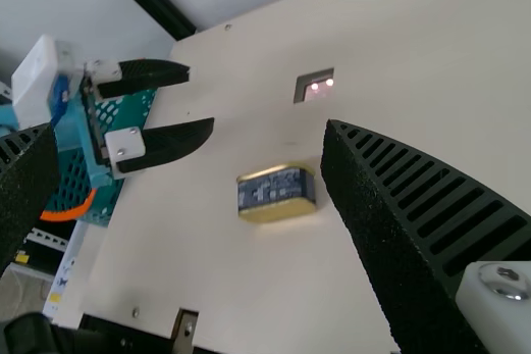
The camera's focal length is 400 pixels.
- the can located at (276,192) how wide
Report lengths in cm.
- 6.8cm
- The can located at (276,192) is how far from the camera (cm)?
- 47.8cm
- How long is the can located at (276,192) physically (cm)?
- 9.7cm
